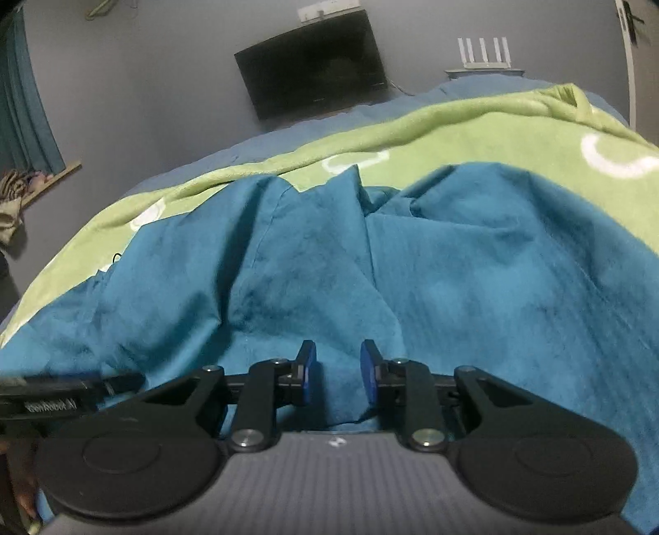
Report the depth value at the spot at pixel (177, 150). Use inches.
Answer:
74.9
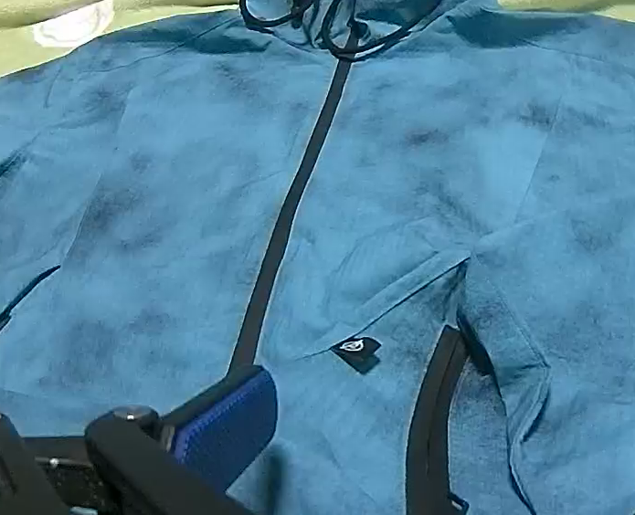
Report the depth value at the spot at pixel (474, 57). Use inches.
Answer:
19.2
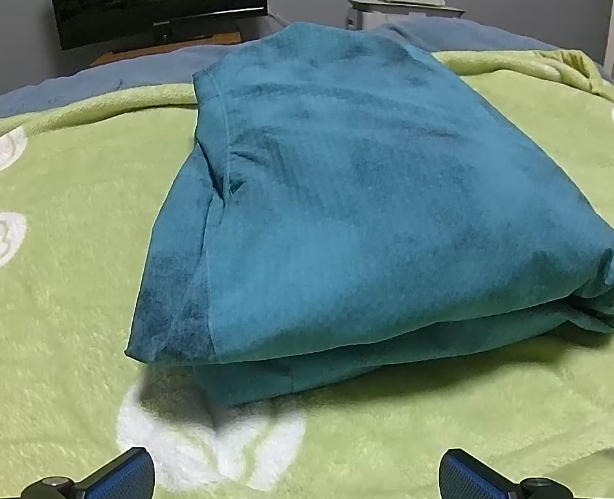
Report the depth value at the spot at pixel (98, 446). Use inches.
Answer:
8.7
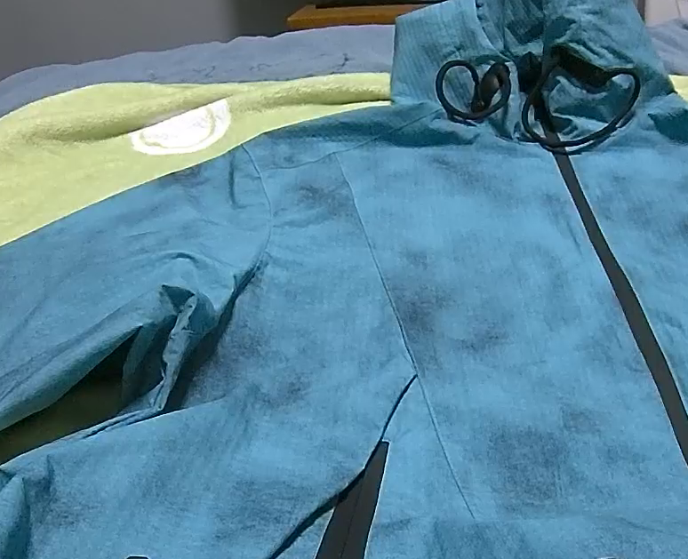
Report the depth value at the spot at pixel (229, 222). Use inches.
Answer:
22.8
